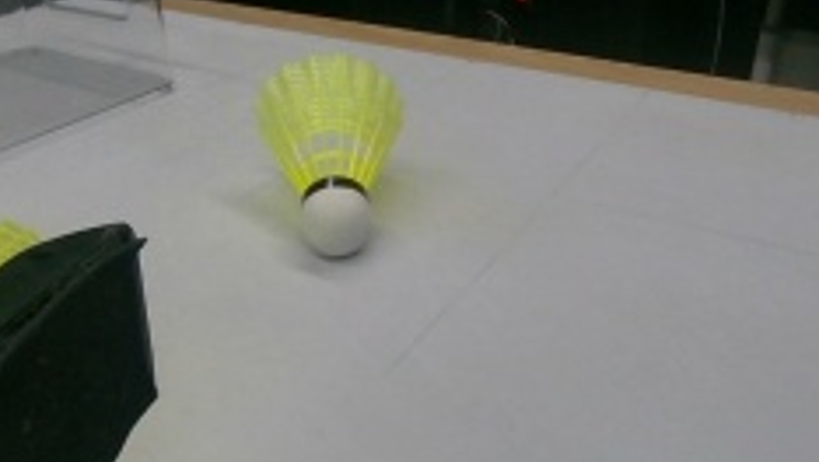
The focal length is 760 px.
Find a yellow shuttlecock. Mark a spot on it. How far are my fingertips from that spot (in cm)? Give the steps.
Where the fingertips would meet: pixel (513, 275), depth ≈ 11.2 cm
Yellow shuttlecock: pixel (327, 99), depth ≈ 30.5 cm
Ahead = object depth - fingertip depth = 30.5 - 11.2 = 19.3 cm
Right of the fingertips ≈ -5.9 cm
Down from the fingertips ≈ -5.9 cm
Distance = √(ahead² + right² + down²) = √(19.3² + (-5.9)² + (-5.9)²) = 21.0 cm
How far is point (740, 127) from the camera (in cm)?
39.8
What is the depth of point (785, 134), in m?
0.393
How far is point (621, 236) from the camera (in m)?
0.306
